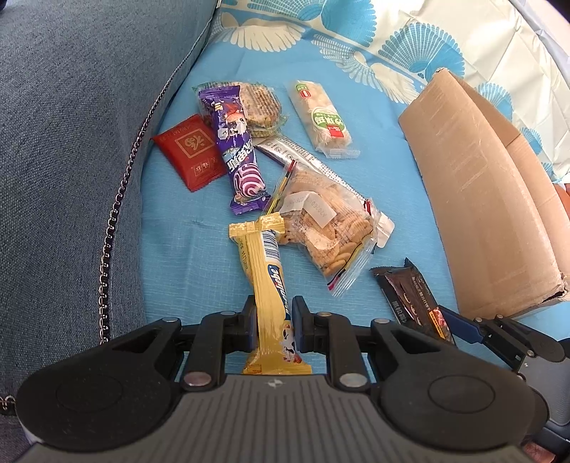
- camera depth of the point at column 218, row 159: 0.221 meters
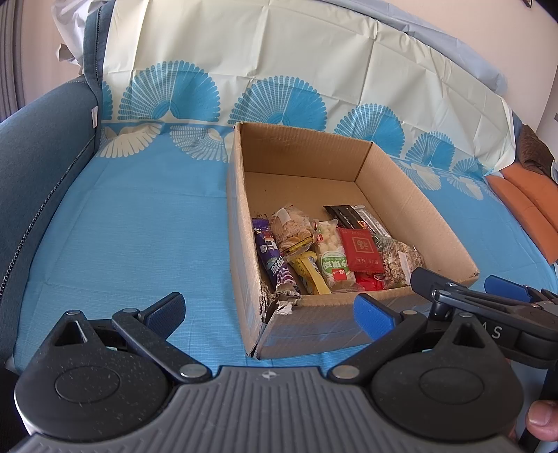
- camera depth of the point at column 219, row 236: 0.399 meters
